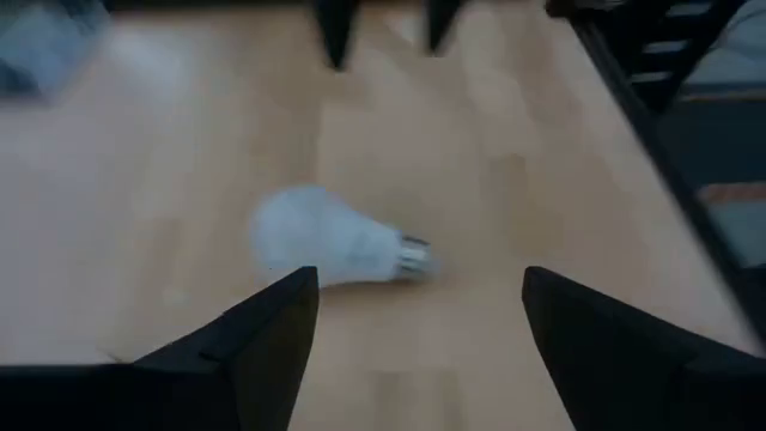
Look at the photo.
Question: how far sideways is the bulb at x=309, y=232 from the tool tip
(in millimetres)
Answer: I'd say 51 mm left.

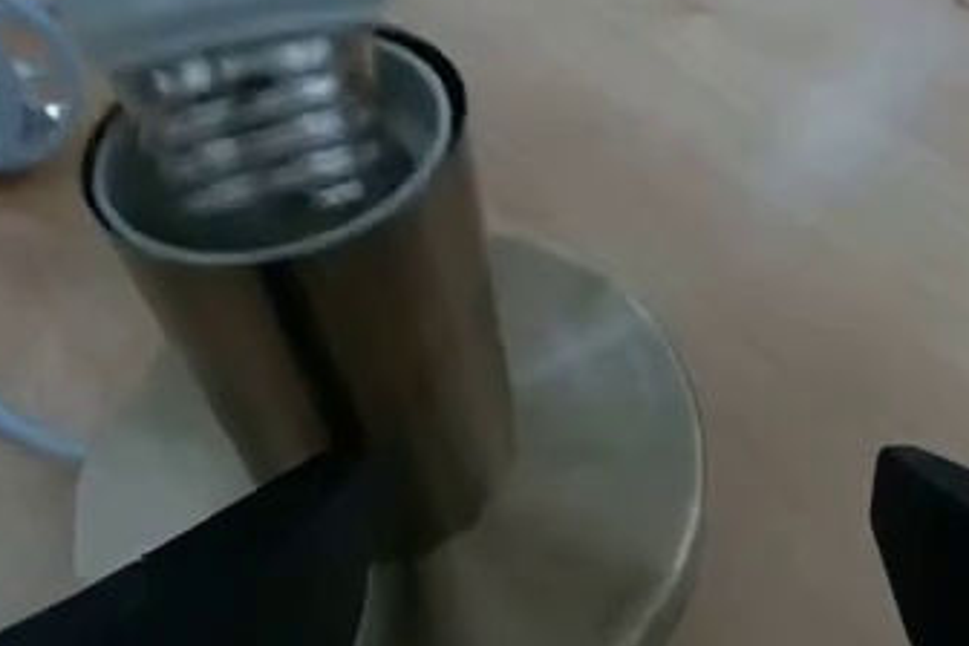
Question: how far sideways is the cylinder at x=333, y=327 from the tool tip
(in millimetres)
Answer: I'd say 32 mm left.

